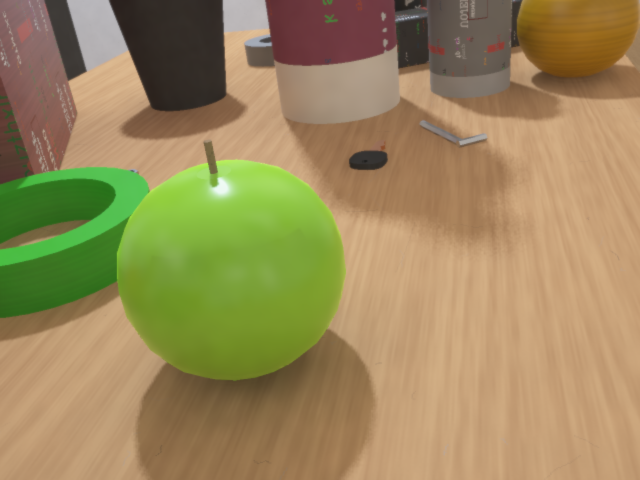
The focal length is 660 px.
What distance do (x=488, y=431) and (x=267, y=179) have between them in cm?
9.8

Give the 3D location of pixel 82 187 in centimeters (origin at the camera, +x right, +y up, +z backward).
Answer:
(-12.4, 2.7, -34.3)

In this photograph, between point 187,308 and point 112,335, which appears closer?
point 187,308

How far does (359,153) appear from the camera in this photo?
383mm

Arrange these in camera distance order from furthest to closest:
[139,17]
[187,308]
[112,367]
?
1. [139,17]
2. [112,367]
3. [187,308]

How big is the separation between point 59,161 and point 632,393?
37.1 cm

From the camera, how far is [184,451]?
0.636 feet

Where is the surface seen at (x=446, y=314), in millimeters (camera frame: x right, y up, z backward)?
(46, -27, -239)

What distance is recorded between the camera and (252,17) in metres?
3.213

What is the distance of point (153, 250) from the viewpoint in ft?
0.612

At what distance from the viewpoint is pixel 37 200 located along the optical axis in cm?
34.5

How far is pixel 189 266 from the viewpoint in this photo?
0.182 meters

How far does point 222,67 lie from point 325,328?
37.1cm

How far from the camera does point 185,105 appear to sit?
1.710ft

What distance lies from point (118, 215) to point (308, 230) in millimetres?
132

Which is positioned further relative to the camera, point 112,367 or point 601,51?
point 601,51

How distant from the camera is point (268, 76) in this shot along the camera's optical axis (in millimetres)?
590

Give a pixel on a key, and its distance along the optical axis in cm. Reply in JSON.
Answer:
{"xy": [370, 158], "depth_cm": 37.4}
